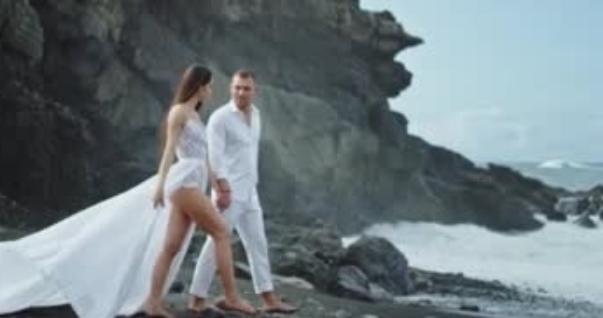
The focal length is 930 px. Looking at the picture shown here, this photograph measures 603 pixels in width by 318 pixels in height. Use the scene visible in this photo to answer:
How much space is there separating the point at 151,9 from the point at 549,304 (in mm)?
22602

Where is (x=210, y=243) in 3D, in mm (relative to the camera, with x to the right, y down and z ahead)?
(-972, 905, 10004)

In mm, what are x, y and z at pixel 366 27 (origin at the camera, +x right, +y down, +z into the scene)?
(3453, -7052, 49804)

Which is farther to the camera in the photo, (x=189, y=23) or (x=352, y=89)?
(x=352, y=89)

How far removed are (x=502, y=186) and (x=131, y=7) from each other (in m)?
28.8

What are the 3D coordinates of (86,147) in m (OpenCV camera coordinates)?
(-6.11, -0.32, 26.46)

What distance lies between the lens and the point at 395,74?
52.0 m

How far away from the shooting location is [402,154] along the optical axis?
4909cm

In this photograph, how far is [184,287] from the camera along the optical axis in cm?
1359

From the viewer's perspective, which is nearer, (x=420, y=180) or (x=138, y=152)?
(x=138, y=152)

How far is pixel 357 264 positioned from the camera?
21366 mm

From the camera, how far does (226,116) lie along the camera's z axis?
32.2 ft

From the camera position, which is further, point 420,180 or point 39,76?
point 420,180

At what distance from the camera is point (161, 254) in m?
9.37

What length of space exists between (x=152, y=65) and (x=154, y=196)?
27245 millimetres

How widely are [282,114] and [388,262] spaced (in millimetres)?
20694

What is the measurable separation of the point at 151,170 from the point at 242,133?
2314 centimetres

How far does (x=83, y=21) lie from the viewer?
95.1 feet

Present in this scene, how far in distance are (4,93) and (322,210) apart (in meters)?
22.2

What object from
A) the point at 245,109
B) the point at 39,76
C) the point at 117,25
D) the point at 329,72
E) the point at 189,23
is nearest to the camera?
the point at 245,109

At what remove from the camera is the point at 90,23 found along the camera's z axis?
2928 centimetres

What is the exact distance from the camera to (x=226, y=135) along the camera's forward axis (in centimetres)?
991

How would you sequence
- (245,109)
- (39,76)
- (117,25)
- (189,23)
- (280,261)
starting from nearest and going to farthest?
(245,109), (280,261), (39,76), (117,25), (189,23)
